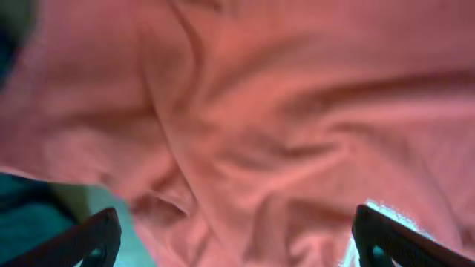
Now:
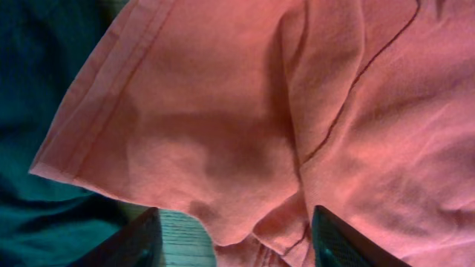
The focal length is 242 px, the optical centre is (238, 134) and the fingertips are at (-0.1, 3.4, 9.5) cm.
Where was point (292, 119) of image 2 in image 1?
[154, 105]
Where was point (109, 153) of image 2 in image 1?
[29, 147]
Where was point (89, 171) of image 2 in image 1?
[16, 161]
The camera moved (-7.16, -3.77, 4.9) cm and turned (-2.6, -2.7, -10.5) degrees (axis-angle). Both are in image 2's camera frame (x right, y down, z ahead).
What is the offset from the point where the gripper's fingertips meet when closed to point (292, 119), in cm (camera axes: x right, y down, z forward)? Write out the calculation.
In image 1: (154, 105)
Lens distortion: small
Corrected for the turn = (154, 105) rotated by (2.6, 2.7, 10.5) degrees = (174, 81)
Parallax in x = 174 - 292 = -118 px
Pixels from centre = 174 - 238 = -64 px
Depth = (focal length × move right - pixels from centre × move ahead) / parallax = (242 × (-7.16) - (-64) × 4.9) / (-118) = (-1732.72 - (-313.6)) / (-118) = -1419.12 / (-118) = 12.0 cm
Right of the camera = (x - centre x) × depth / focal length = (292 - 238) × 12.0 / 242 = 2.7 cm
Down from the camera = (y - centre y) × depth / focal length = (119 - 134) × 12.0 / 242 = -0.7 cm
From the fingertips = (right, down, depth) - fingertips = (2.7, -0.7, 12.0) - (-0.1, 3.4, 9.5) = (2.8, -4.1, 2.5) cm
Would the fingertips close on that exact spot? no
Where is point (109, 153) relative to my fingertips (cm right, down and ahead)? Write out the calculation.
In image 1: (29, 147)
Lens distortion: small
Corrected for the turn = (29, 147) rotated by (2.6, 2.7, 10.5) degrees = (50, 100)
Parallax in x = 50 - 109 = -59 px
Pixels from centre = 50 - 238 = -188 px
Depth = (focal length × move right - pixels from centre × move ahead) / parallax = (242 × (-7.16) - (-188) × 4.9) / (-59) = (-1732.72 - (-921.2)) / (-59) = -811.52 / (-59) = 13.8 cm
Right of the camera = (x - centre x) × depth / focal length = (109 - 238) × 13.8 / 242 = -7.4 cm
Down from the camera = (y - centre y) × depth / focal length = (153 - 134) × 13.8 / 242 = 1.1 cm
From the fingertips = (right, down, depth) - fingertips = (-7.4, 1.1, 13.8) - (-0.1, 3.4, 9.5) = (-7.3, -2.3, 4.3) cm
Would the fingertips close on that exact spot? no
